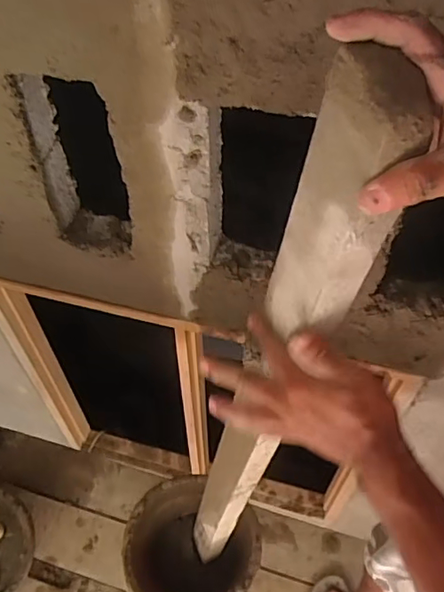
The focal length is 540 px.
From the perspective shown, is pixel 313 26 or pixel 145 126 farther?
pixel 145 126

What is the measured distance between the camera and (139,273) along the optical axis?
1204 millimetres

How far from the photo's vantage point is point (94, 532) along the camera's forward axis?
1.21 metres

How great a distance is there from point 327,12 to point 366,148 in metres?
0.45

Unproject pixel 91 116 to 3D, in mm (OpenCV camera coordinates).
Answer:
(-263, -362, 1083)

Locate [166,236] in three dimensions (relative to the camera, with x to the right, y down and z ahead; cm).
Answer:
(-11.0, -11.8, 107.2)

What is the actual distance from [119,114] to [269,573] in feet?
3.11

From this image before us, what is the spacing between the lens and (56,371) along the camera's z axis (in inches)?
79.05

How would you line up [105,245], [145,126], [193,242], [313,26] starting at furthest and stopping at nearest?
[105,245]
[193,242]
[145,126]
[313,26]

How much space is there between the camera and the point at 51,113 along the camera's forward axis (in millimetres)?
1052

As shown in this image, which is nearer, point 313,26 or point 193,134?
point 313,26

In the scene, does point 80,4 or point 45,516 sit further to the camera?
point 45,516

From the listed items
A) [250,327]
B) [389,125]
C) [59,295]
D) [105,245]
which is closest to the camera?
[389,125]

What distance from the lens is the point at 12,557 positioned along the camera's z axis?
102.2cm

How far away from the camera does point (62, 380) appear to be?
2.11 meters

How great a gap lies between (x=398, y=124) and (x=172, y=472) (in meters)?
2.32

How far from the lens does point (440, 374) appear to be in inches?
46.77

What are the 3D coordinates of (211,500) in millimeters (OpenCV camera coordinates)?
(-16, 320, 864)

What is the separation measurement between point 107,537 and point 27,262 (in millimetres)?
657

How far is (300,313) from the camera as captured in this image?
41.5cm

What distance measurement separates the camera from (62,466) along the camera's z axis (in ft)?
4.15

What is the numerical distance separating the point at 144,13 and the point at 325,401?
0.57 metres

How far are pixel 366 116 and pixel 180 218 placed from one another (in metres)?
0.76
